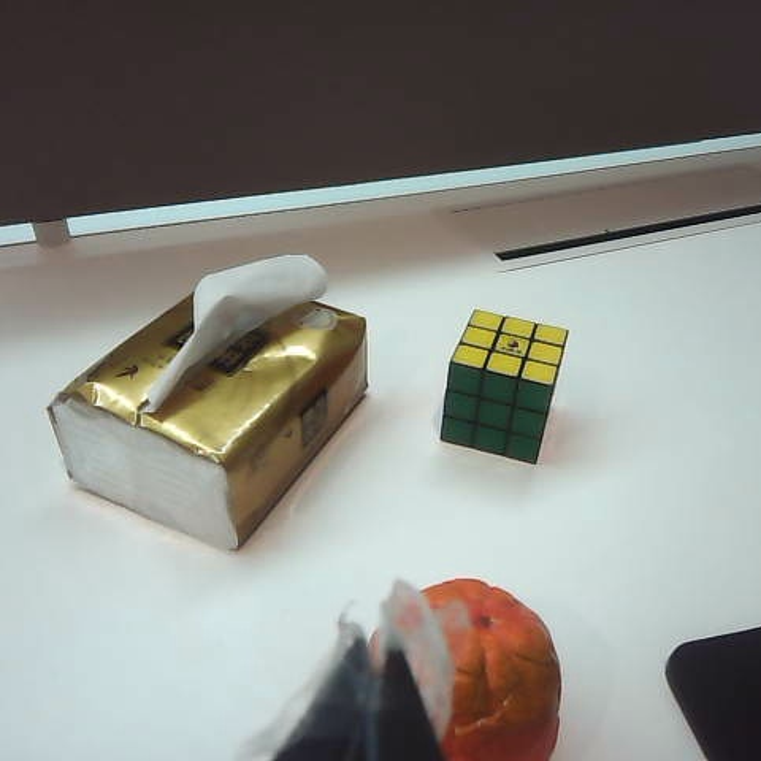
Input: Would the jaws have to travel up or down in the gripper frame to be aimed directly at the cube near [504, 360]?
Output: Down
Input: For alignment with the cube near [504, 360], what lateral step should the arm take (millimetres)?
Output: Right: 40 millimetres
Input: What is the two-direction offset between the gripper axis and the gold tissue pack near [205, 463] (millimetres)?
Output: Left: 96 millimetres, down: 103 millimetres
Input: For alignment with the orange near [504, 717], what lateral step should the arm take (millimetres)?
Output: Right: 28 millimetres
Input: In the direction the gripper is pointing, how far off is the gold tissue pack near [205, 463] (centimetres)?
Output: 19.1 centimetres
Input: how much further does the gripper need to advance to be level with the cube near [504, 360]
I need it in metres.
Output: 0.278 metres
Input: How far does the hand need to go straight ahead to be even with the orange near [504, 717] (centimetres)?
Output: 8.5 centimetres
